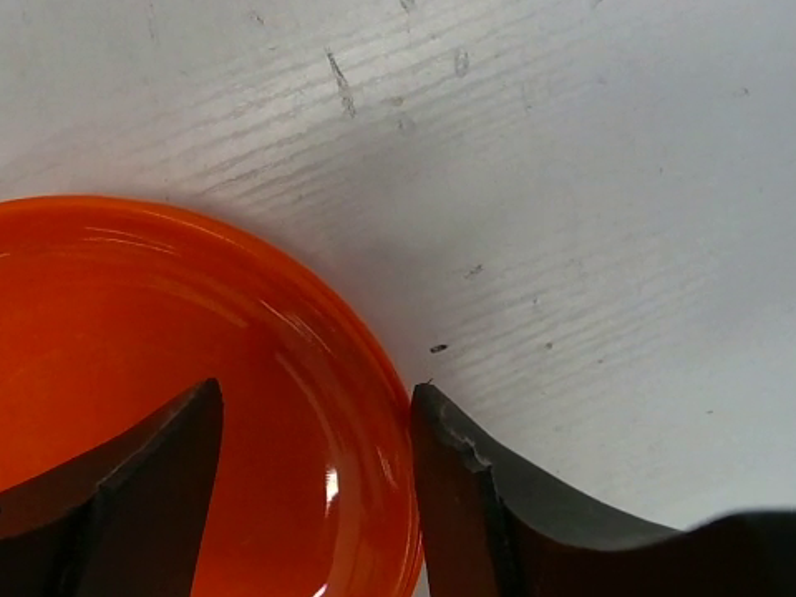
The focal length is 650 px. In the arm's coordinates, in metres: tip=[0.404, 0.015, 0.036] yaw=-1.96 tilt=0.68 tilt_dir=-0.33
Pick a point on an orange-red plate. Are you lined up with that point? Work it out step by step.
Orange-red plate: pixel (43, 350)
Spot straight below the gripper: (319, 385)
Error right in the picture ≈ -0.068 m
Error up in the picture ≈ 0.009 m
Picture right, in the arm's axes = (cos(yaw), sin(yaw)) = (cos(-1.96), sin(-1.96)) = (-0.379, -0.925)
Picture up, in the arm's axes = (-sin(yaw), cos(yaw)) = (0.925, -0.379)
Move = error right · picture right + error up · picture up = -0.068 · (-0.379, -0.925) + 0.009 · (0.925, -0.379) = (0.034, 0.059) m
Goal = tip + move = (0.404, 0.015) + (0.034, 0.059) = (0.438, 0.074) m
Length of the move = √(0.034² + 0.059²) = 0.068 m
Lined up (within 0.02 m)? 0.068 ≥ 0.02, so no
